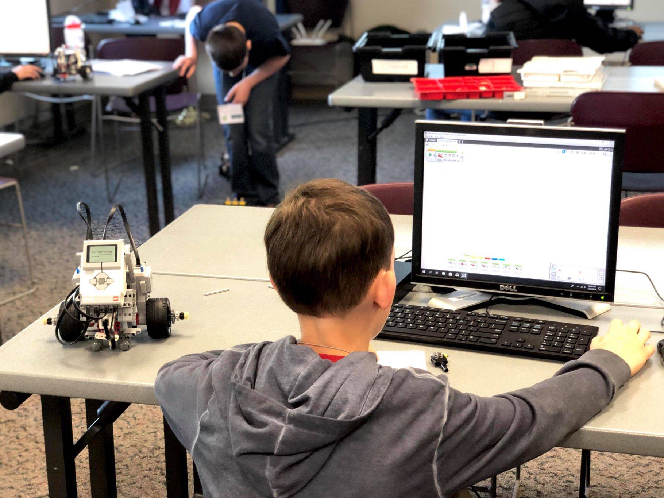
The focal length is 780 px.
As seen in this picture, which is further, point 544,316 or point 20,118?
point 20,118

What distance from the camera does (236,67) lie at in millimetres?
3684

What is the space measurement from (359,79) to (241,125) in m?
0.73

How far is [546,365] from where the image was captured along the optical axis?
4.05 ft

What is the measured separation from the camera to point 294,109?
6383mm

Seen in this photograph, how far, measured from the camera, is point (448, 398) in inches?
34.7

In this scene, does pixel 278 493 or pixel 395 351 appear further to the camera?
pixel 395 351

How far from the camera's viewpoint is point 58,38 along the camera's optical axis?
510 cm

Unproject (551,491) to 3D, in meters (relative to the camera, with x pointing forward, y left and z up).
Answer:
(1.98, -0.56, -0.62)

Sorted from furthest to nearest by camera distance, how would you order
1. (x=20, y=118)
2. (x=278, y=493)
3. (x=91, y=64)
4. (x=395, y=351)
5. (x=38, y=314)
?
(x=20, y=118) > (x=91, y=64) > (x=38, y=314) > (x=395, y=351) > (x=278, y=493)

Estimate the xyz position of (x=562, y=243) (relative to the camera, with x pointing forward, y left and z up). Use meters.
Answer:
(1.36, -0.40, 0.01)

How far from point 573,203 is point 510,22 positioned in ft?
9.75

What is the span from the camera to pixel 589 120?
278cm

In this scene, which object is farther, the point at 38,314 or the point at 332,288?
the point at 38,314

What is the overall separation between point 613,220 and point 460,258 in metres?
0.27

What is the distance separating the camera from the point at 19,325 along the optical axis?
9.56ft

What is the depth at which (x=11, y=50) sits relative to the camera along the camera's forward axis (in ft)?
12.1

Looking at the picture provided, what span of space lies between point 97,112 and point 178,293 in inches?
162

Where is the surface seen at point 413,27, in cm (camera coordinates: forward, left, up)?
(664, -69, 189)

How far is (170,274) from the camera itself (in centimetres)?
163

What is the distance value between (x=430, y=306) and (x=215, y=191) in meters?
3.14

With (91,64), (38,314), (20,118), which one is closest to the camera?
(38,314)

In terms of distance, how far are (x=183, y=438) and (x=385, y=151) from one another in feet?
14.0
